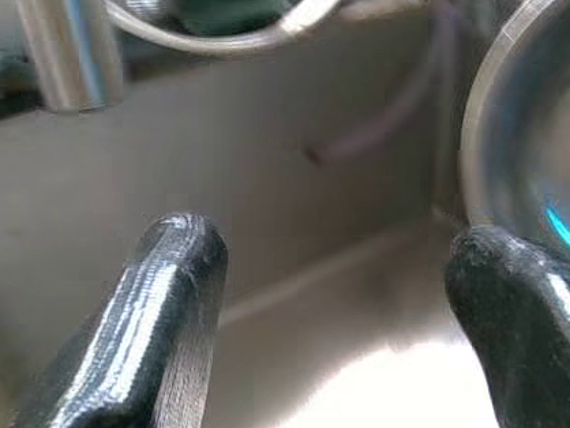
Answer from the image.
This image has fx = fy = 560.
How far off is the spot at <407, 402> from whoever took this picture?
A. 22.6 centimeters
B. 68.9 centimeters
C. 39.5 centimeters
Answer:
C
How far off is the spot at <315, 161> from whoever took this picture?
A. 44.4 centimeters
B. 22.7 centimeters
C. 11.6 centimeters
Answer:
A
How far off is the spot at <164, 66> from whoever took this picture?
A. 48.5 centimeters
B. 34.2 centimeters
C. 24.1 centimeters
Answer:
B
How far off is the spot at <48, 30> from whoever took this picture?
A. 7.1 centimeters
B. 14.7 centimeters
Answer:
B
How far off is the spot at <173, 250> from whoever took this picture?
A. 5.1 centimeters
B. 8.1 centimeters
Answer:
B
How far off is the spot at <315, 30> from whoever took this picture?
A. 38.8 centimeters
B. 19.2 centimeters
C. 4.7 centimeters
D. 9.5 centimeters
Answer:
A
